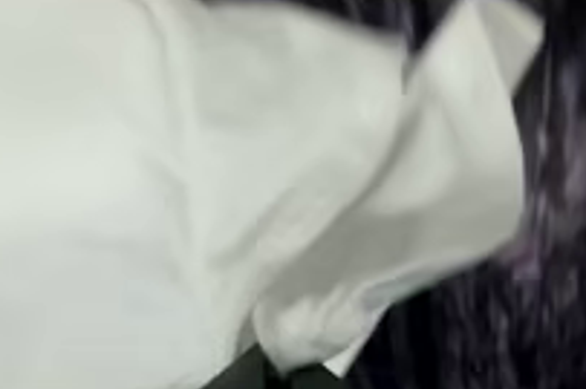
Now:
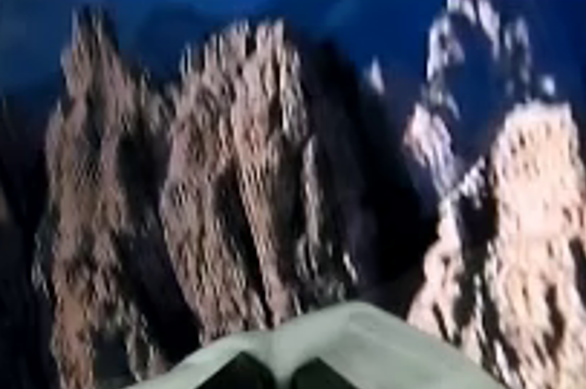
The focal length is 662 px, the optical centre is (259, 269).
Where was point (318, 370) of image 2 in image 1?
on the gripper
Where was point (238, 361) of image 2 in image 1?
on the gripper
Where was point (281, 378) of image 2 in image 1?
on the gripper
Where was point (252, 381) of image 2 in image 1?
on the gripper
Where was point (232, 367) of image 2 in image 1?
on the gripper
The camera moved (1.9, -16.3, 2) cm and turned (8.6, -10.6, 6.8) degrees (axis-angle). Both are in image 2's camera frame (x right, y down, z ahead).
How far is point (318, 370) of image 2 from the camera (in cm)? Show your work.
In image 1: it moves with the camera, so can't triangulate
Estimated depth ≈ 14.3 cm
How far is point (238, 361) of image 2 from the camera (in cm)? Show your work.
In image 1: it moves with the camera, so can't triangulate
Estimated depth ≈ 14.8 cm
